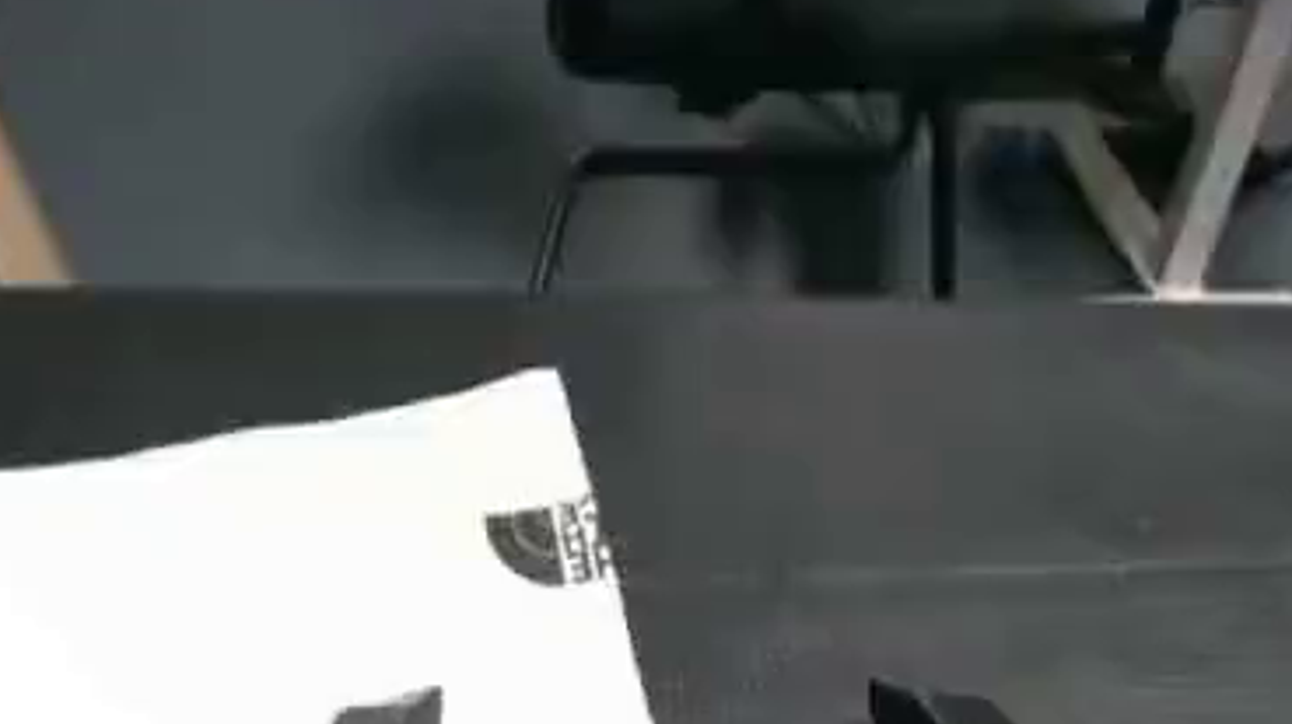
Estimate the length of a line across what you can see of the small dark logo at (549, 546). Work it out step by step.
True size ≈ 2.3 cm
Edge pixels: (499, 556), (598, 537)
Size in the image = sqrt((598 - 499)^2 + (556 - 537)^2) = 101 px
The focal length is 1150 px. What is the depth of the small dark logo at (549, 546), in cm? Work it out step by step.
Depth = focal length * true size / size in the image = 1150 * 2.3 / 101 = 26.2 cm
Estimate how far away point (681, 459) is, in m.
0.282
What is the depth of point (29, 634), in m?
0.248
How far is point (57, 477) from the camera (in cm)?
28.5
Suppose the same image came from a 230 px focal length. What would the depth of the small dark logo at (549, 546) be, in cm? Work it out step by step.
Depth = focal length * true size / size in the image = 230 * 2.3 / 101 = 5.2 cm
